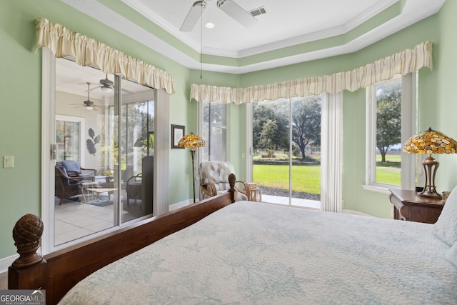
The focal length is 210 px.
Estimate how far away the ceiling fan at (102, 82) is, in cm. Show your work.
Edge pixels: (88, 91), (113, 81)
True size ≈ 37.5 cm
Size in pixels = √((113 − 88)² + (91 − 81)²) = 27 px
Distance from the camera = focal length × true size / size in pixels = 210 × 37.5 / 27 = 291.7 cm
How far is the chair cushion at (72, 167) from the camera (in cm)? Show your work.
Edge pixels: (62, 165), (80, 166)
True size ≈ 21.4 cm
Size in pixels = √((80 − 62)² + (166 − 165)²) = 18 px
Distance from the camera = focal length × true size / size in pixels = 210 × 21.4 / 18 = 249.7 cm
